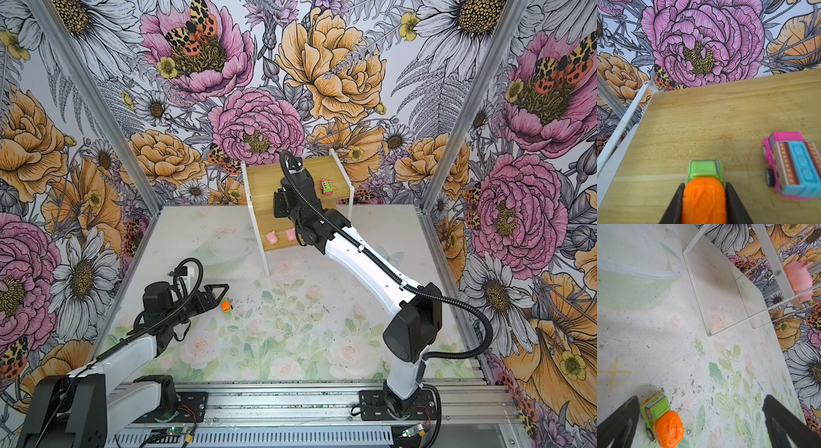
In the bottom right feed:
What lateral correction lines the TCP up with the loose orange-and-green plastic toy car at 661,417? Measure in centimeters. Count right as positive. -4.0
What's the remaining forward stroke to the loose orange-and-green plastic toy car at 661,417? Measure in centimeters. 1.5
